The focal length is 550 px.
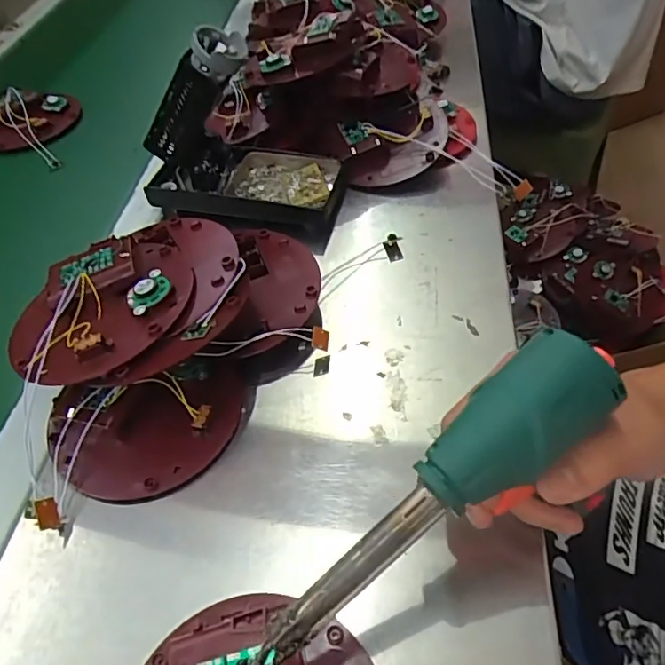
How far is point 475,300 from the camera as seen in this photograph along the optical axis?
41.0cm

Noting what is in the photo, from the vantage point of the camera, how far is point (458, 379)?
0.368m

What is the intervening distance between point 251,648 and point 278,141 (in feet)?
1.423

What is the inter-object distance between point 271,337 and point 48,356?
0.448ft

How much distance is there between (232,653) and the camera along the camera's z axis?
248 mm

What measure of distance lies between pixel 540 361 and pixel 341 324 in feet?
0.635

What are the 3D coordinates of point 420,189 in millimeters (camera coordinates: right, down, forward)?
(80, -131, 501)

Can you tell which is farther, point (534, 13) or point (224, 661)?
point (534, 13)

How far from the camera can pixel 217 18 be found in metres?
1.076

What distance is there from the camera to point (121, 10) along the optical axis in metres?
0.998

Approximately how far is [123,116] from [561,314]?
1017mm

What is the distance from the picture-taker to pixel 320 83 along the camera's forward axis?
485 millimetres

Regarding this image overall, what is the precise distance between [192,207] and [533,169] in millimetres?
811

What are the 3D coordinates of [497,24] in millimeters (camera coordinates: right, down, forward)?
(306, -571, 1013)

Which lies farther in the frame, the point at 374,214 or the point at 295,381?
the point at 374,214

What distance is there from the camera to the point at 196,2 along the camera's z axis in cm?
101.7

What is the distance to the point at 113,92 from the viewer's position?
3.832 ft

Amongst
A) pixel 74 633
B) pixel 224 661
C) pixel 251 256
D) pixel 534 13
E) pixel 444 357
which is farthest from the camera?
pixel 534 13

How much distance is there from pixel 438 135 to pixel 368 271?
168mm

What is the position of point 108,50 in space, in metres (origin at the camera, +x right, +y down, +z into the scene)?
(-0.442, -0.558, 1.074)

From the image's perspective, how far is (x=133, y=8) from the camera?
39.28 inches

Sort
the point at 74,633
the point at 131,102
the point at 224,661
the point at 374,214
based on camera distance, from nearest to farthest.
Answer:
1. the point at 224,661
2. the point at 74,633
3. the point at 374,214
4. the point at 131,102

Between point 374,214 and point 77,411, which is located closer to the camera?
point 77,411
